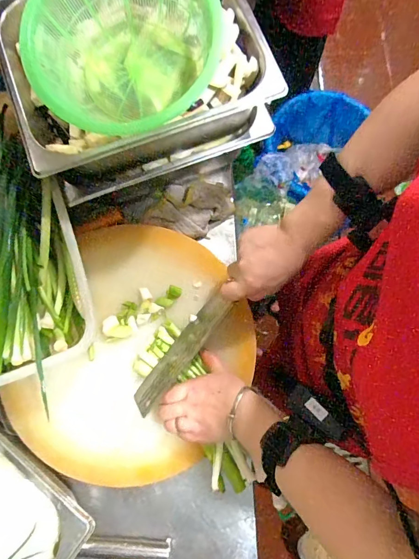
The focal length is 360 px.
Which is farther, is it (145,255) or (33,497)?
(145,255)

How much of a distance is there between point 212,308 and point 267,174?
67.7 cm

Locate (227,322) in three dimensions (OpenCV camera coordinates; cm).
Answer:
(2.6, 6.3, 51.4)

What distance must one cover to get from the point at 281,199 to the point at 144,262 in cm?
67.2

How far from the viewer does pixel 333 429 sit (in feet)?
1.174

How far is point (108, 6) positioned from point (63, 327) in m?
0.420

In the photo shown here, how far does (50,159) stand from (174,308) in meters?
0.248

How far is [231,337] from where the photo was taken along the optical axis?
0.511 metres

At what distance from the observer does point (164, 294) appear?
53.2cm

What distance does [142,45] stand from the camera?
448mm

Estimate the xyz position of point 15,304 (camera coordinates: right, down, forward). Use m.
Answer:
(-0.246, 0.032, 0.458)

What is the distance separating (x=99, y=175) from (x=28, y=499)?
42.3 cm

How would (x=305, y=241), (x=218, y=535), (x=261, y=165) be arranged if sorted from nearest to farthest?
(x=305, y=241), (x=218, y=535), (x=261, y=165)

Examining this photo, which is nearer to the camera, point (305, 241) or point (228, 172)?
point (305, 241)

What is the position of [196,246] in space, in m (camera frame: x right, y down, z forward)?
(-0.019, -0.050, 0.542)

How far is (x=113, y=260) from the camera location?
0.538m

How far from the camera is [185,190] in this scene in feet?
1.841

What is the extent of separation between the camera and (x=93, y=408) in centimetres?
49.3

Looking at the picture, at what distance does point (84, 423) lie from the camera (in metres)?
0.484

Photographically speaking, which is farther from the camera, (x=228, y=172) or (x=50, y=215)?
(x=228, y=172)

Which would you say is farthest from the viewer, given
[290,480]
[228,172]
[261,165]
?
[261,165]

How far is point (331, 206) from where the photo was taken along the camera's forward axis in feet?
1.243

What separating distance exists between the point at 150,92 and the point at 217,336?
33.0cm
